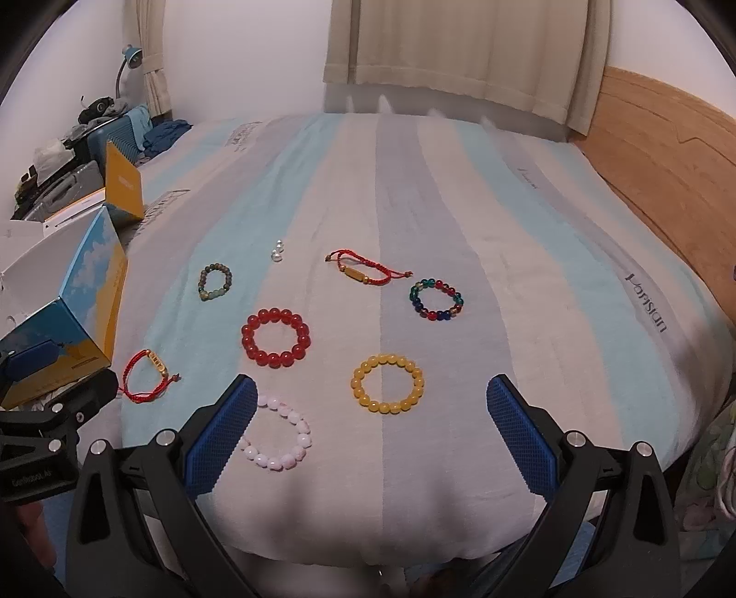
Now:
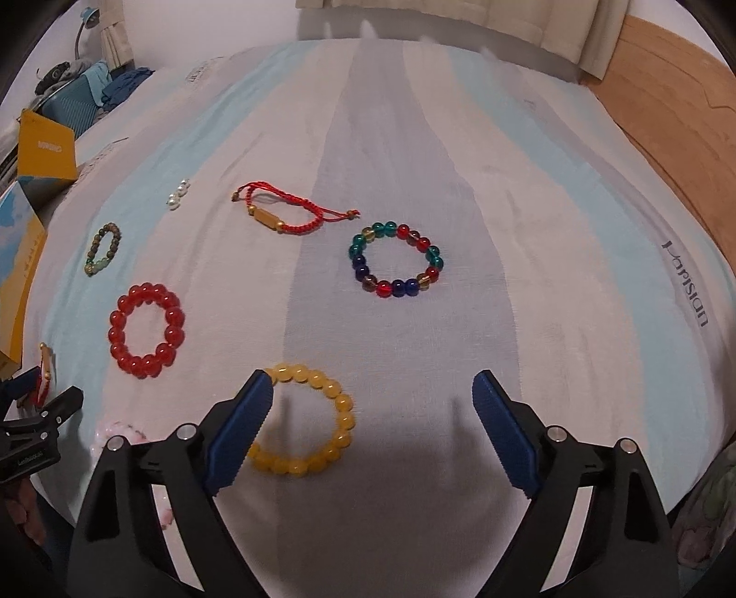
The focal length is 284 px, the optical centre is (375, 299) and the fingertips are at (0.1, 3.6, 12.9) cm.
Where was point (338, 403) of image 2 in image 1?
[414, 374]
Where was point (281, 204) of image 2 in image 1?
[361, 265]
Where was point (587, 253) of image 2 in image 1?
[559, 290]
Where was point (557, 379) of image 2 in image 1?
[537, 367]
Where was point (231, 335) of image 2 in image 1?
[345, 341]
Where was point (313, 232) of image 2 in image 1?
[386, 284]
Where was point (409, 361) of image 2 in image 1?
[449, 352]
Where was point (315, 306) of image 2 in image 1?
[395, 325]
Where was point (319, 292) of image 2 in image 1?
[396, 318]
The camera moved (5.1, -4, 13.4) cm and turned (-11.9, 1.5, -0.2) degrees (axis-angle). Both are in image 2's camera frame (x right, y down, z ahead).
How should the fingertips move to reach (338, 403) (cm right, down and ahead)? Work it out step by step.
Same point in image 1: (414, 374)
Lens distortion: small
With the camera's turn undone = (414, 374) rotated by (11.9, -1.5, 0.2) degrees = (405, 313)
Shift in y = 313 - 403 = -90 px
Pixels from centre = 313 - 299 = 14 px
Depth = (focal length · move down - pixels from centre · move ahead) / shift = (284 · (-4) - 14 · 13.4) / (-90) = (-1136 - 187.6) / (-90) = -1323.6 / (-90) = 14.7 cm
Right of the camera ≈ -2.0 cm
Down from the camera ≈ 5.7 cm
From the fingertips = (right, down, depth) - fingertips = (-2.0, 5.7, 14.7) - (0.1, 3.6, 12.9) = (-2.1, 2.1, 1.8) cm
Would closing now pinch that exact spot? no
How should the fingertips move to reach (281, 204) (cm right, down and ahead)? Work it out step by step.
Same point in image 1: (361, 265)
Lens distortion: too large to triangulate
Depth by eye ≈ 21.7 cm
Right of the camera ≈ -7.8 cm
Down from the camera ≈ -7.9 cm
From the fingertips = (right, down, depth) - fingertips = (-7.8, -7.9, 21.7) - (0.1, 3.6, 12.9) = (-7.9, -11.5, 8.8) cm
Would closing now pinch that exact spot? no
